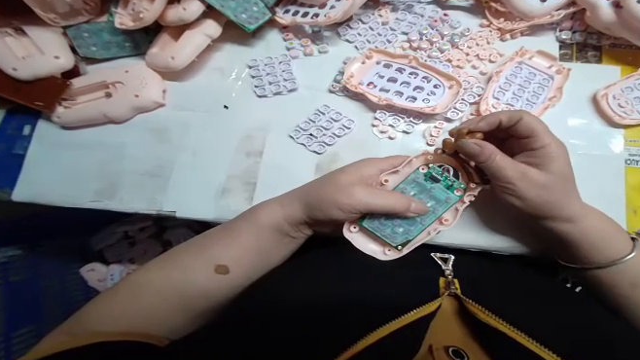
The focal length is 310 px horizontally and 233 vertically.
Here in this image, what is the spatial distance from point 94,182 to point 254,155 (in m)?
0.162

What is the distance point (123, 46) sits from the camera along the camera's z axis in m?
0.347

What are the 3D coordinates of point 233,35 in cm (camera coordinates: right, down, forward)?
(-9.1, -20.7, 33.6)

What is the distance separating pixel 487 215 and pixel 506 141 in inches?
3.52

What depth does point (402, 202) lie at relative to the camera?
0.216 m

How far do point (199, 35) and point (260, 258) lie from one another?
0.280 meters

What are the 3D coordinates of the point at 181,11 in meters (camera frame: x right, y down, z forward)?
(-0.127, -0.208, 0.295)

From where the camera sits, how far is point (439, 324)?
0.192m

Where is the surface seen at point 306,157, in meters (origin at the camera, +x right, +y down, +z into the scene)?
(-0.011, -0.030, 0.307)

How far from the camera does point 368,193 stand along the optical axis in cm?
21.4

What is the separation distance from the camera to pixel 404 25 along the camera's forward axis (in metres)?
0.295

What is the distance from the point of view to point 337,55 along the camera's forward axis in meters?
0.310

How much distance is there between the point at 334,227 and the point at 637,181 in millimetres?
285

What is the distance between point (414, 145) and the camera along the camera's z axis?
0.284 meters

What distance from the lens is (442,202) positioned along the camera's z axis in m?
0.228

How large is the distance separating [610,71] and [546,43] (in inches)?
2.89

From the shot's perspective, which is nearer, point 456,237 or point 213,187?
point 456,237

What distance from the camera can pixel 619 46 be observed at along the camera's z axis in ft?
0.833

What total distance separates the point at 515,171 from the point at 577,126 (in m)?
0.143
